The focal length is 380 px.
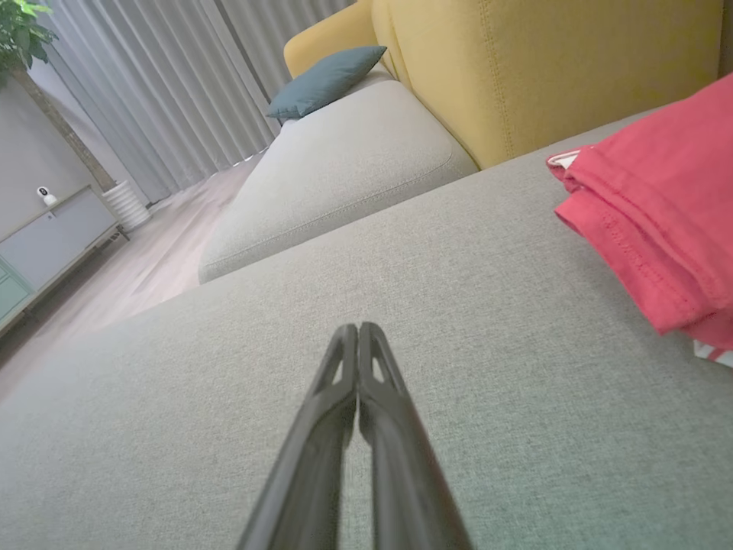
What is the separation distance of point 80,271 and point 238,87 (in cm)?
207.1

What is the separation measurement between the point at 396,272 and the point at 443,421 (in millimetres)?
147

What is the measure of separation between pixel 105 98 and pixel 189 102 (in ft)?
2.58

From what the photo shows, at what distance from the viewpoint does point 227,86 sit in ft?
11.38

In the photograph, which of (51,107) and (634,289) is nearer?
(634,289)

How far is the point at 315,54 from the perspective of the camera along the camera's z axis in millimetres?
2598

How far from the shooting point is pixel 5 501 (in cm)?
29.4

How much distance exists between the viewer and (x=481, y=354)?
0.22m

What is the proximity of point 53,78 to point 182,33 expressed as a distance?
127.9 centimetres

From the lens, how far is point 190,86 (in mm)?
3455

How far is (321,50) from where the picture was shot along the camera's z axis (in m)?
2.58

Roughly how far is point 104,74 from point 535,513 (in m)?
4.45

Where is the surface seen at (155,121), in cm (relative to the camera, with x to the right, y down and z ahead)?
(-200.6, -146.1, 359.6)

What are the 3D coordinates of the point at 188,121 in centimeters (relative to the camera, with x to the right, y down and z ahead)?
(-168.8, -145.4, 360.4)

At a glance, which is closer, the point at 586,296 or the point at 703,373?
the point at 703,373

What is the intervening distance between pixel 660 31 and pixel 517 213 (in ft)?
1.21

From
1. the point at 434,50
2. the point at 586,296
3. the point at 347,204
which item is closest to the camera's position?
the point at 586,296

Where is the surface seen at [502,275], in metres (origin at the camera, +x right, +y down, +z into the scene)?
(0.095, 0.001, 0.267)

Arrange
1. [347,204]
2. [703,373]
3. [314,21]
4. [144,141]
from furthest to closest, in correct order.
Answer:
[144,141]
[314,21]
[347,204]
[703,373]

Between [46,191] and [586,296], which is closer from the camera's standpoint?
[586,296]

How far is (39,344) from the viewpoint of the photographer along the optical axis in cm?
185.4

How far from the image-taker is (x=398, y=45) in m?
1.43

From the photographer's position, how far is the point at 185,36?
325.4 centimetres
